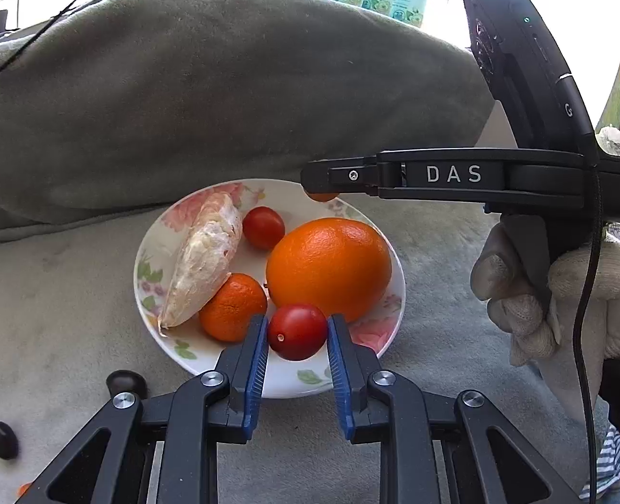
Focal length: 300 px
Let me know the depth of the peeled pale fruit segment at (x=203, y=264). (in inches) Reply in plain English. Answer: The camera sees the peeled pale fruit segment at (x=203, y=264) at a depth of 5.5 in.
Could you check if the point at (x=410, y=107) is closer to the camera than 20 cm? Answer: no
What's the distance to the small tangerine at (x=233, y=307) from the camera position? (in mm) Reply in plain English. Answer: Seen from the camera, the small tangerine at (x=233, y=307) lies at a depth of 149 mm.
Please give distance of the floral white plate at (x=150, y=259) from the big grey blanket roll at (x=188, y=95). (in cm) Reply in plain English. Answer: The Euclidean distance from the floral white plate at (x=150, y=259) to the big grey blanket roll at (x=188, y=95) measures 12.3 cm.
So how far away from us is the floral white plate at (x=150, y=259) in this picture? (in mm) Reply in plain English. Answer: The camera sees the floral white plate at (x=150, y=259) at a depth of 172 mm.
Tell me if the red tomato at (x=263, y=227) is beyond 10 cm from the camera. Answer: yes
